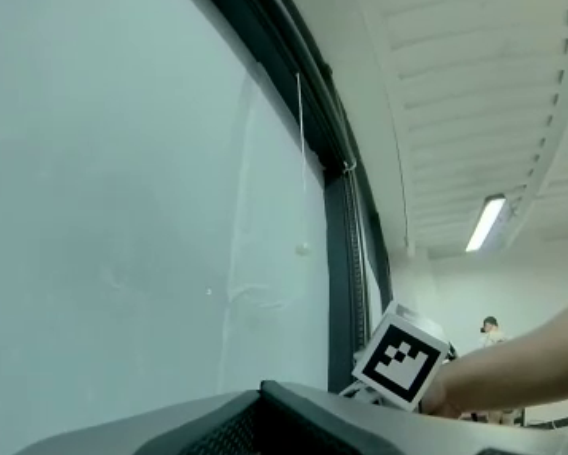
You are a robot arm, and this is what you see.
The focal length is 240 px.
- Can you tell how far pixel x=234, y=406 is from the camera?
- 7.5 cm.
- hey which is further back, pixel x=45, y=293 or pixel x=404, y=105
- Pixel x=404, y=105 is further.
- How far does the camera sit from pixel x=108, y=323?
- Approximately 13.4 cm.
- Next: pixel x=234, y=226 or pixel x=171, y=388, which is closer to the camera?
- It looks like pixel x=171, y=388 is nearer.
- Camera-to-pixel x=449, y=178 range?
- The camera is 220.3 cm from pixel x=449, y=178.
